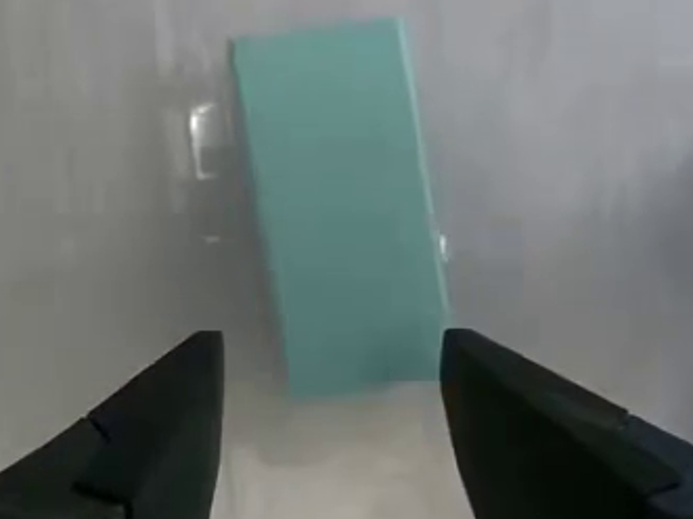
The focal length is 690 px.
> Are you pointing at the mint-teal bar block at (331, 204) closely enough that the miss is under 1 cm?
no
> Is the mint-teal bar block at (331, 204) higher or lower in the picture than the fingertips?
In the picture, the mint-teal bar block at (331, 204) appears higher than the fingertips.
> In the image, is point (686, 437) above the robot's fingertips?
No.
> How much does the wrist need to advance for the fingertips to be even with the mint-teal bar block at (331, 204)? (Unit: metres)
It's 0.014 m.
